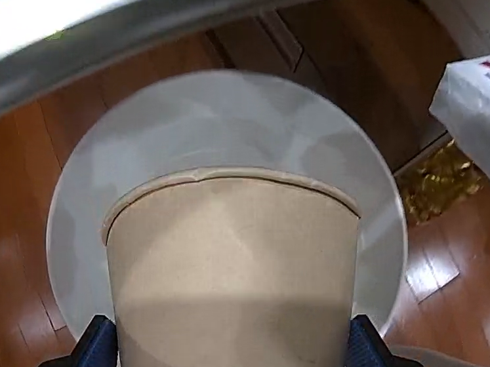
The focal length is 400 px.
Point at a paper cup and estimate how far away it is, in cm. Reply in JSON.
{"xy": [230, 267], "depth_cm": 9.2}
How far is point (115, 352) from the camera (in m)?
0.113
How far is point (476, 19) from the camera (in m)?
0.240
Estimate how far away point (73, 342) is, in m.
0.705
